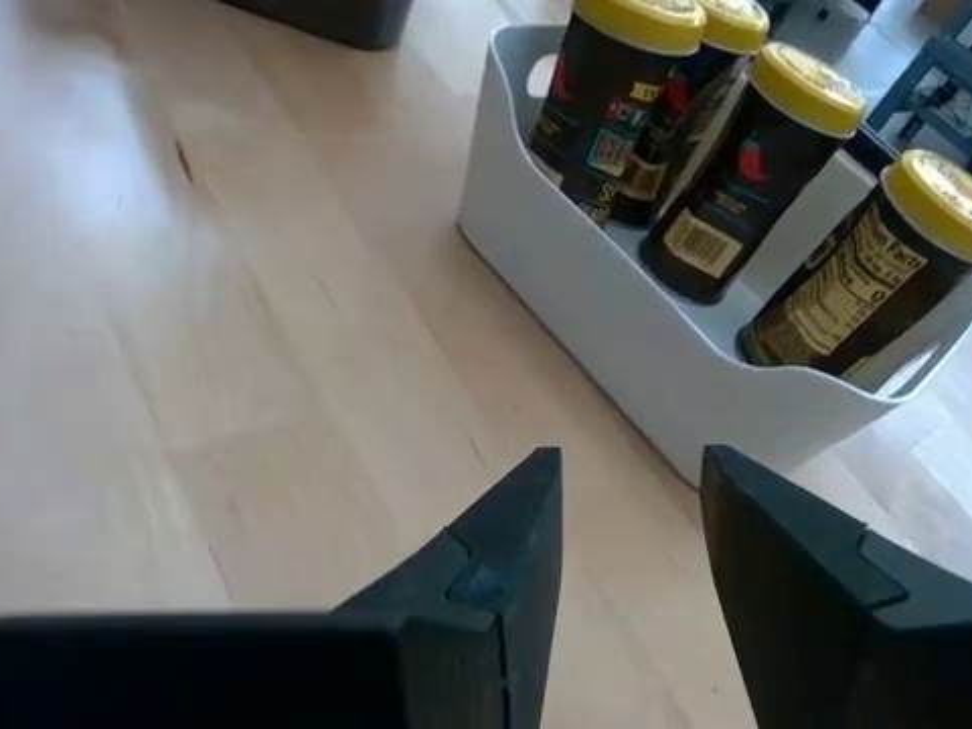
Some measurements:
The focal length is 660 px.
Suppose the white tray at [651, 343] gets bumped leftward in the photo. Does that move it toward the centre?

yes

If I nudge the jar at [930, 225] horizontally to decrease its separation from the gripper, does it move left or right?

left

